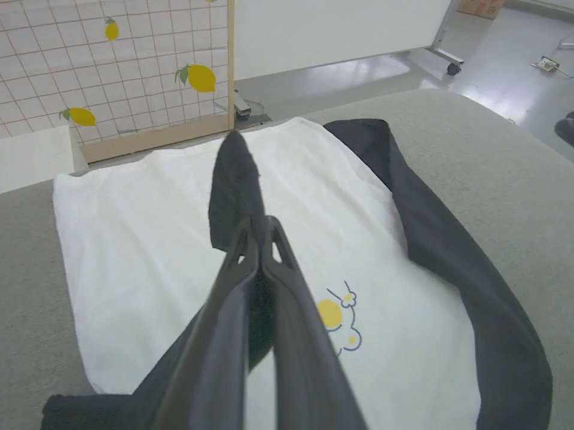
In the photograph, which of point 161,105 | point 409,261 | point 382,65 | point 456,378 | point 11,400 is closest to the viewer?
point 11,400

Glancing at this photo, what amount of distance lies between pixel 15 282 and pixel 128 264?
10.3 centimetres

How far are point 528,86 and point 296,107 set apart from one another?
1263mm

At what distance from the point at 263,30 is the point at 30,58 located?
68.9 cm

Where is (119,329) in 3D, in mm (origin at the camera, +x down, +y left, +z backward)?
(94, 135, -224)

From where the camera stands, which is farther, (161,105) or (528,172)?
(161,105)

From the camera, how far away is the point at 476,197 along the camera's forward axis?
1.297 feet

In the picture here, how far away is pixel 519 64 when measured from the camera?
1724 mm

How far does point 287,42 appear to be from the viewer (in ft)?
3.421

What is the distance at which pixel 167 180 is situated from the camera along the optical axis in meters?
0.338

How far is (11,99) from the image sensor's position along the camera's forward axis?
0.580 m

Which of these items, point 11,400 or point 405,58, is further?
point 405,58

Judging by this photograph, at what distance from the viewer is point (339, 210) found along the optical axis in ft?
1.124

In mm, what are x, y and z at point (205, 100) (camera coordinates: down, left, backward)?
(-351, 247, -864)

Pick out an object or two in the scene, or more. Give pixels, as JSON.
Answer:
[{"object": "cuff", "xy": [235, 174]}]

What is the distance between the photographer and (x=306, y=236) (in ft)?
1.027

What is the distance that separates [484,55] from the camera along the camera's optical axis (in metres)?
1.739

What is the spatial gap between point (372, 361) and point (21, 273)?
0.321 m
